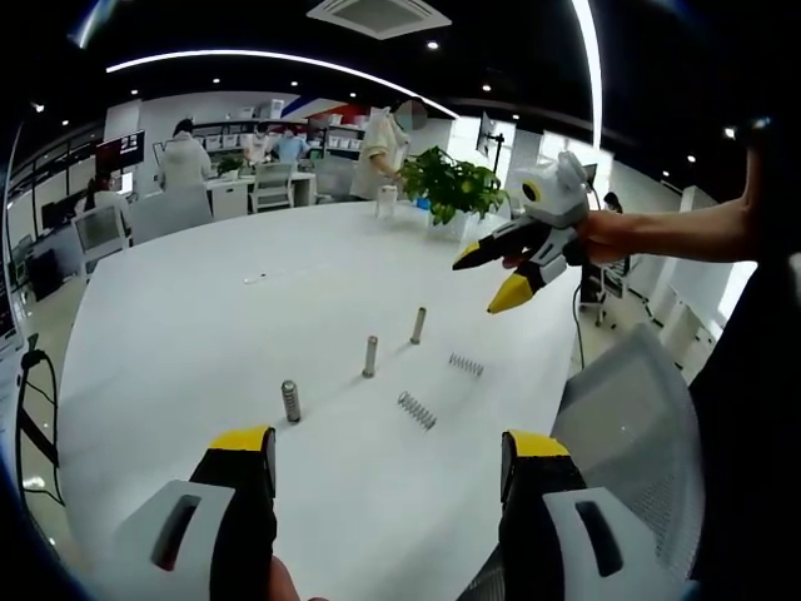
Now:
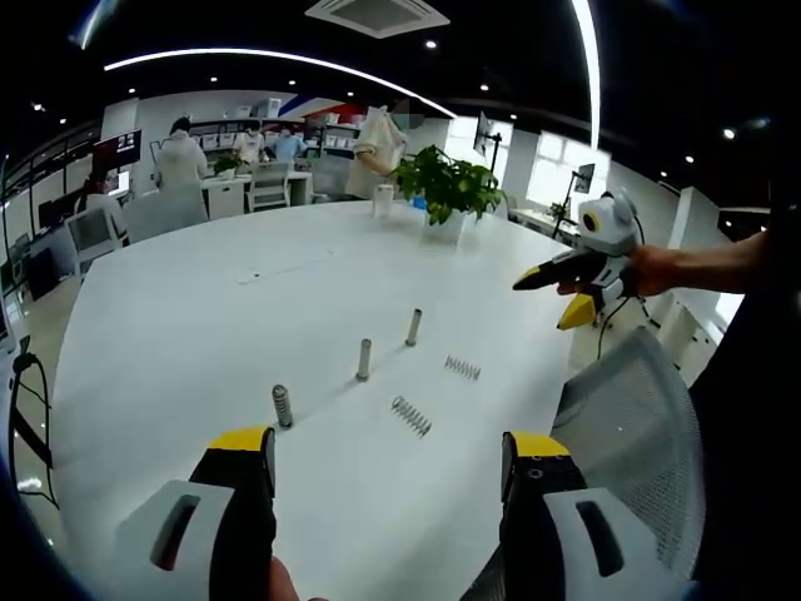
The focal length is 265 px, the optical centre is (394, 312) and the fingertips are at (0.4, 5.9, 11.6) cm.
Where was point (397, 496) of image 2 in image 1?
[402, 490]
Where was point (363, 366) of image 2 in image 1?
[369, 362]
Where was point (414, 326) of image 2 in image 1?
[419, 324]
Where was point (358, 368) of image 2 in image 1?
[365, 365]
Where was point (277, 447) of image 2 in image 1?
[278, 447]
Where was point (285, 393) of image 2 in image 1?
[294, 388]
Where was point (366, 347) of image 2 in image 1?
[372, 344]
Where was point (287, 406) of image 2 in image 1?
[295, 401]
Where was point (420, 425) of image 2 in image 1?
[425, 419]
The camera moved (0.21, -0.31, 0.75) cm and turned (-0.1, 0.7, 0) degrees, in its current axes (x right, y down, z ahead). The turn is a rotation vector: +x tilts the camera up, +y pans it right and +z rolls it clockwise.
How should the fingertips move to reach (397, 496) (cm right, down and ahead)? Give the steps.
Same point in image 1: (402, 490)
Lens distortion: too large to triangulate
Estimated depth: about 20.2 cm
Right of the camera: about 0.3 cm
Down from the camera: about 17.0 cm
From the fingertips = (right, down, depth) - fingertips = (0.3, 17.0, 20.2) - (0.4, 5.9, 11.6) = (-0.1, 11.1, 8.6) cm
Would the fingertips close on that exact spot? no
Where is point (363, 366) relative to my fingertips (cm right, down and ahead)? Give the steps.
Same point in image 1: (369, 362)
Lens distortion: small
With the camera's turn undone = (369, 362) rotated by (0.1, -0.7, 0) degrees = (366, 362)
Parallax in y = 362 - 366 = -4 px, too small to triangulate
Estimated depth: about 31.0 cm
Right of the camera = (x - centre x) * depth / focal length = (363 - 394) * 31.0 / 265 = -3.6 cm
Down from the camera = (y - centre y) * depth / focal length = (366 - 312) * 31.0 / 265 = 6.3 cm
From the fingertips = (right, down, depth) - fingertips = (-3.6, 6.3, 31.0) - (0.4, 5.9, 11.6) = (-4.0, 0.4, 19.4) cm
Would the fingertips close on that exact spot? no
